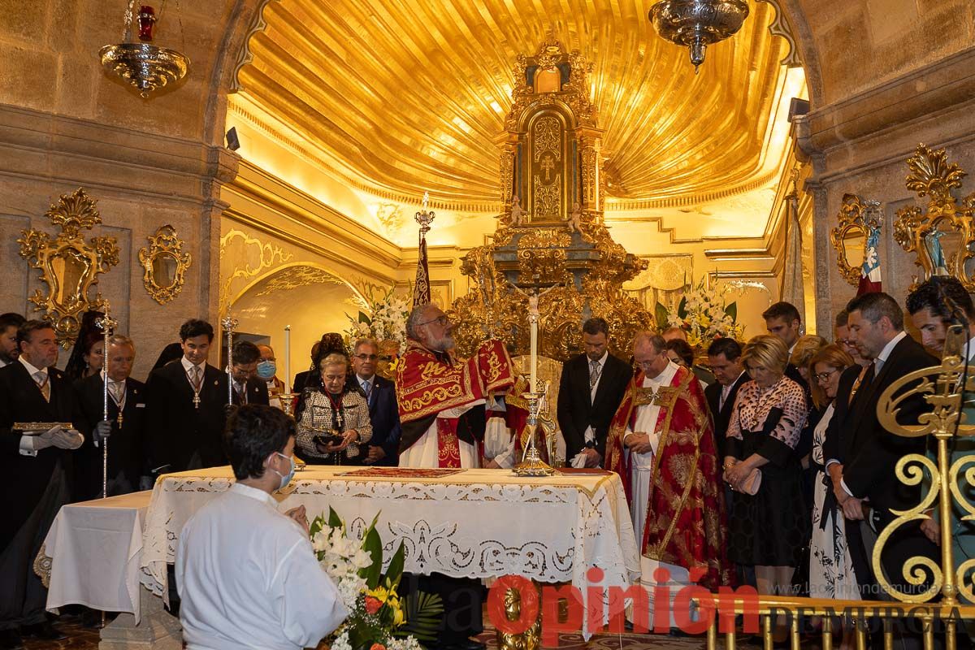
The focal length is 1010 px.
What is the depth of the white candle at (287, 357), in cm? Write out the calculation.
Edges: (287, 324), (289, 388)
Actual size ≈ 25.9 cm
Size in the image = sqrt((289 - 287)^2 + (388 - 324)^2) = 64 px
Distance = focal length * actual size / size in the image = 1010 * 25.9 / 64 = 408.7 cm
